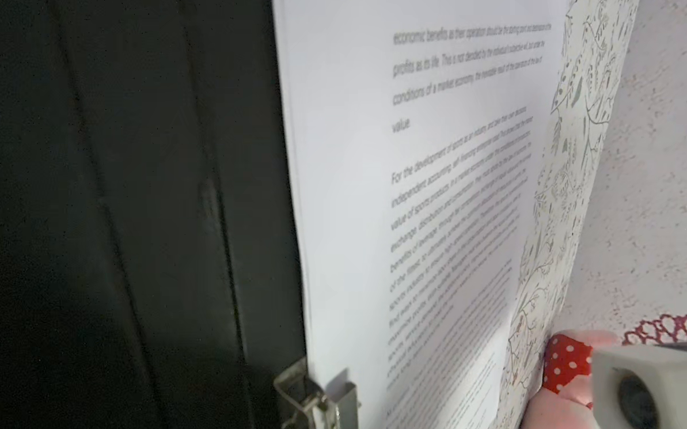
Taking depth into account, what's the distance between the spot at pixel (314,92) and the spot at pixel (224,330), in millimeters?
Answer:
46
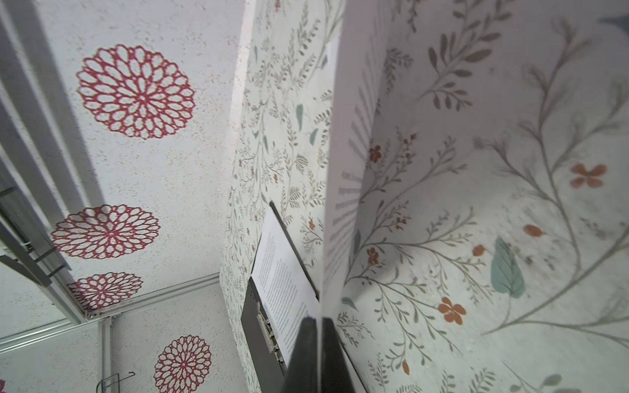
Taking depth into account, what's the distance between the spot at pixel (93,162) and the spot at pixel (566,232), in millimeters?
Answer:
667
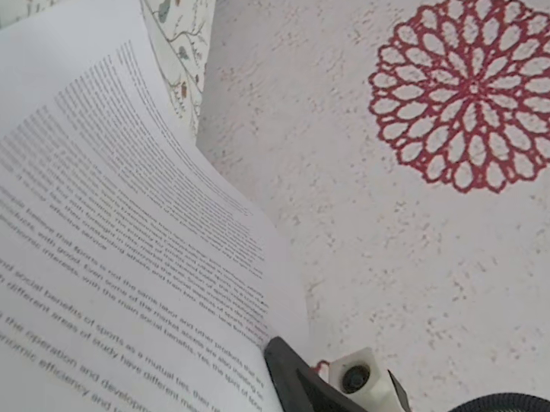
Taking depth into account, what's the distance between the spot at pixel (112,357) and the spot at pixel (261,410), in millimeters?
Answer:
65
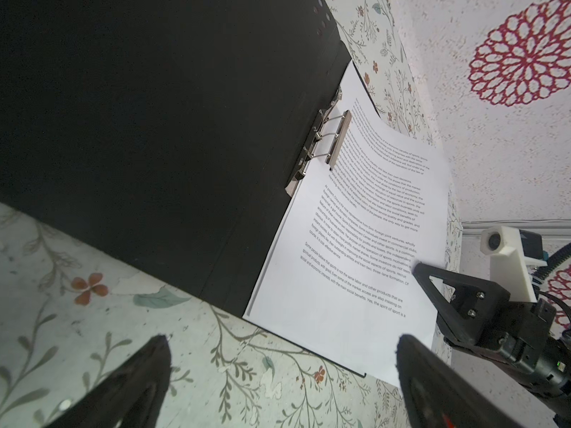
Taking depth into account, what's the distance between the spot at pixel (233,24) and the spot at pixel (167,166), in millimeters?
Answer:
115
